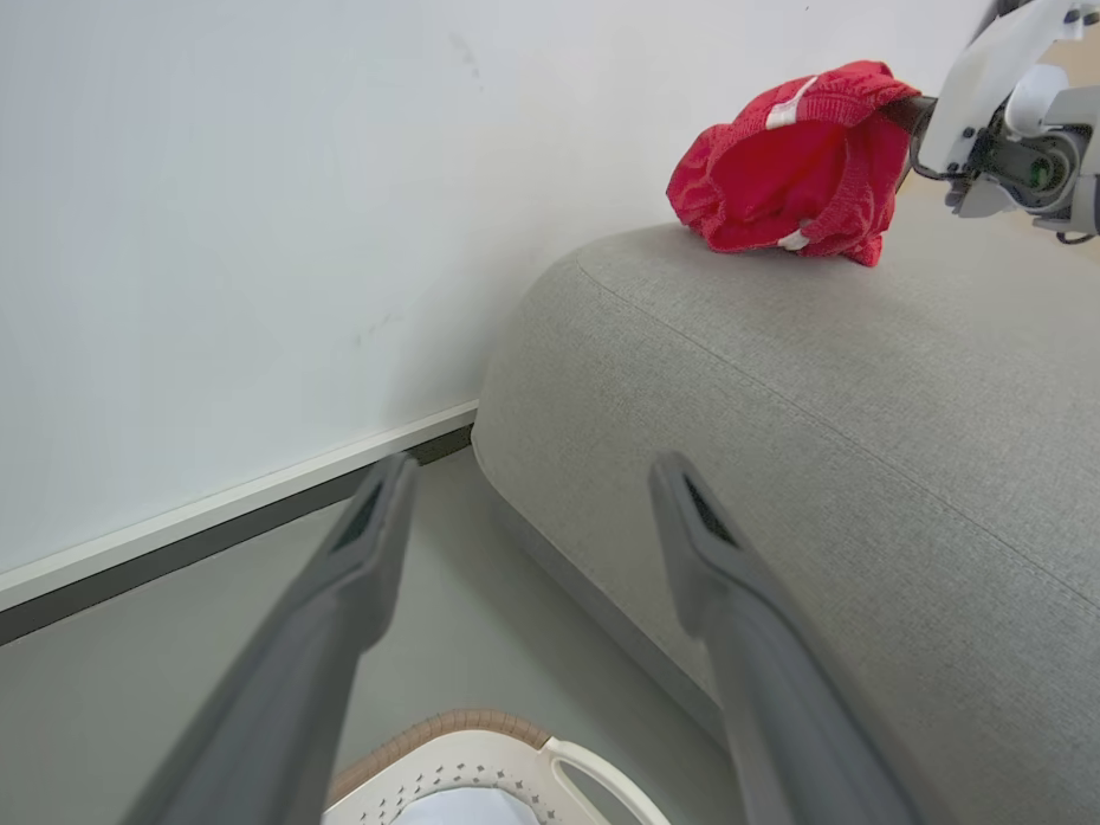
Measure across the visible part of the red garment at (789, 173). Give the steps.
Actual span ≈ 12.5 cm
Opposite edges: (782, 247), (799, 80)
Span in pixels = √((799 − 782)² + (247 − 80)²) = 168 px
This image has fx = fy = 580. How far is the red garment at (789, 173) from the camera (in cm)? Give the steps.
Distance = focal length × actual span / span in pixels = 580 × 12.5 / 168 = 43.2 cm
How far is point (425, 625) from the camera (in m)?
0.553
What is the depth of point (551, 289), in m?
0.489
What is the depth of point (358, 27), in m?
0.382
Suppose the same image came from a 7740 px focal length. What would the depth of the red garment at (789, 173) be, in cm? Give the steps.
Distance = focal length × actual span / span in pixels = 7740 × 12.5 / 168 = 575.9 cm
